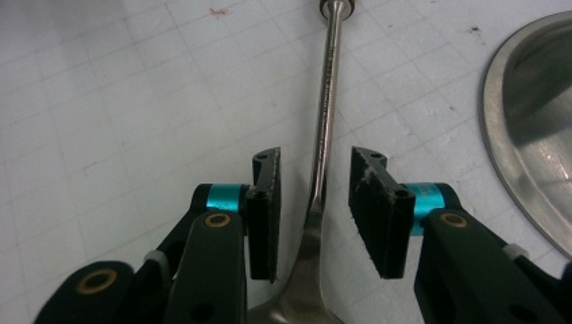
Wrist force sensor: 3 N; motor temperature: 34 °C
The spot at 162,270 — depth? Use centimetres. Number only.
6.4
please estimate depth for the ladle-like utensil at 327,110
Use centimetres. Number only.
13.5
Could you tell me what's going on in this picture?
A black two-fingered gripper with turquoise bands is positioned around a long metal utensil on a white surface marked with a grid, with part of a round metal container at the right.
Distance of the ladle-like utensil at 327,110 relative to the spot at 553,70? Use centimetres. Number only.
10.7
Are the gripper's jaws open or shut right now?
The jaws are open.
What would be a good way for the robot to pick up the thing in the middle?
Grip it firmly by the thin shaft.
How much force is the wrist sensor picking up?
The wrist force sensor reads 3 N.
